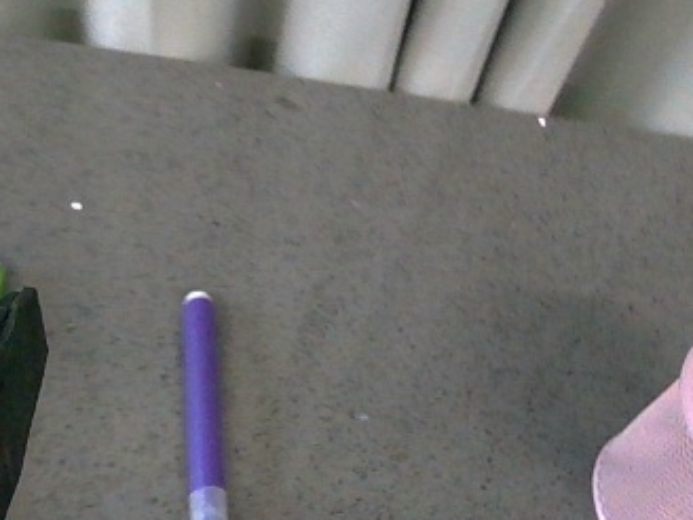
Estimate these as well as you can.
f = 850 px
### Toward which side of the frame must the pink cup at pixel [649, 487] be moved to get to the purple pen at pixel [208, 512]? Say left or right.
left

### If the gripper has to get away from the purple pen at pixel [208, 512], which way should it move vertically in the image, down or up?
up

